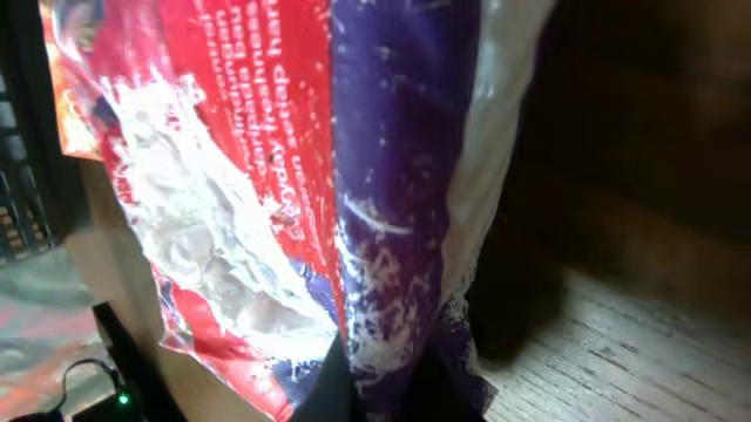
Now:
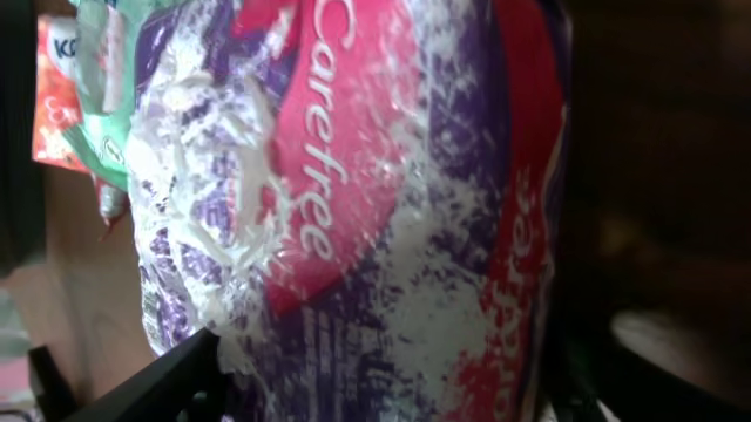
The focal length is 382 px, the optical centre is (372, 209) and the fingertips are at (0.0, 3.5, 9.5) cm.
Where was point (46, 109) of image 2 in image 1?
[66, 102]
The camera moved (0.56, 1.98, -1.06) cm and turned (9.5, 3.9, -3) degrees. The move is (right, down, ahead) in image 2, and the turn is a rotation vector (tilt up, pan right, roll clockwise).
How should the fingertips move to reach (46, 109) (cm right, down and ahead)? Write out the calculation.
Match in image 1: (66, 102)
Lens distortion: small
Without the rotation = (66, 102) rotated by (-9.5, -3.9, 3) degrees = (38, 147)
Parallax in y = 147 - 109 = 38 px
Pixels from centre = 147 - 209 = -62 px
Depth = (focal length * move down - pixels from centre * move ahead) / parallax = (382 * 1.98 - (-62) * (-1.06)) / 38 = (756.36 - 65.72) / 38 = 690.64 / 38 = 18.2 cm
Right of the camera ≈ -15.7 cm
Down from the camera ≈ -4.8 cm
From the fingertips = (right, down, depth) - fingertips = (-15.7, -4.8, 18.2) - (0.0, 3.5, 9.5) = (-15.7, -8.3, 8.7) cm
Would the fingertips close on that exact spot? no
